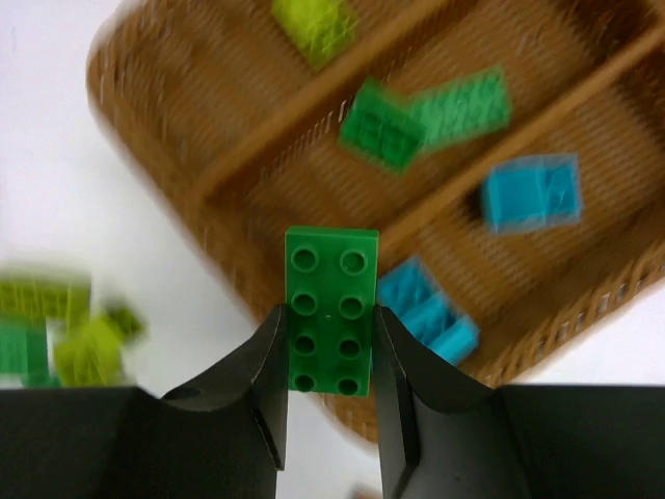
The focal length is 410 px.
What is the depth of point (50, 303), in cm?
28.4
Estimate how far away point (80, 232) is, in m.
0.297
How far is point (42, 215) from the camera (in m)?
0.298
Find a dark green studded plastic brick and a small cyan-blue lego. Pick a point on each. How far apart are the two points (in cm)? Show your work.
Dark green studded plastic brick: at (330, 262), depth ~ 13.3 cm
Small cyan-blue lego: at (532, 192), depth ~ 21.6 cm
Gap in the image plane ~ 11.1 cm
Depth gap = 21.6 - 13.3 = 8.3 cm
Distance = sqrt(gap in the image plane**2 + depth gap**2) = sqrt(11.1**2 + 8.3**2) = 13.9 cm
